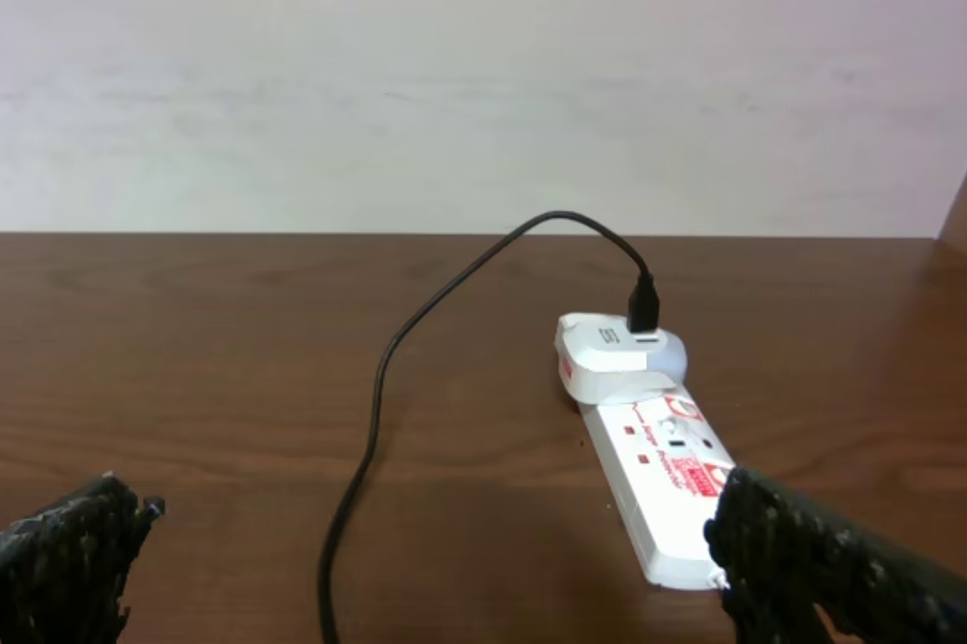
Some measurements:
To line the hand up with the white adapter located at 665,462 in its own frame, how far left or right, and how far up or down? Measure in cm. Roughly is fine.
right: 13 centimetres; down: 12 centimetres

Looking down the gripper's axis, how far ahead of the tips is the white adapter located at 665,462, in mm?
170 millimetres

